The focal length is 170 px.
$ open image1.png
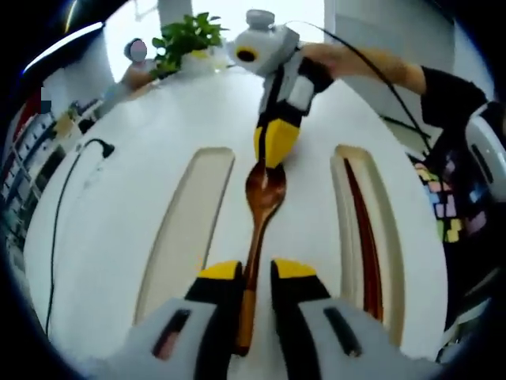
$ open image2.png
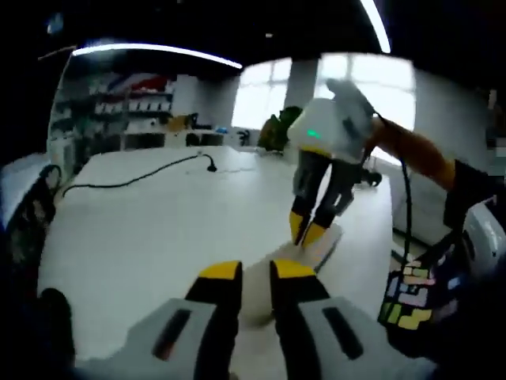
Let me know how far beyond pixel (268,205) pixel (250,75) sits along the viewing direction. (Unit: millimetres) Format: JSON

{"estimate_mm": 3109}

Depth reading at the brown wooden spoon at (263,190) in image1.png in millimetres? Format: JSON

{"estimate_mm": 160}

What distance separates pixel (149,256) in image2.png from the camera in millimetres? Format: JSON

{"estimate_mm": 180}

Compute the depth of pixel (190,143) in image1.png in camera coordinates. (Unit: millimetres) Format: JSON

{"estimate_mm": 235}

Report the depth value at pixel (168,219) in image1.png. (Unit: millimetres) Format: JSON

{"estimate_mm": 151}

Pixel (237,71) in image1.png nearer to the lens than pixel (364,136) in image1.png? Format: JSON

{"estimate": false}

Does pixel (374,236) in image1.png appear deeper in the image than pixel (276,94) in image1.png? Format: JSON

{"estimate": false}

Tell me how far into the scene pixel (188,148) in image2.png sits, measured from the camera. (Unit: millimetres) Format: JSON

{"estimate_mm": 983}

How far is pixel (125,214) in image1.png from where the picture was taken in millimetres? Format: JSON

{"estimate_mm": 155}

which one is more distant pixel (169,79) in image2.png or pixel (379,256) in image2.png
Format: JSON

{"estimate": "pixel (169,79) in image2.png"}

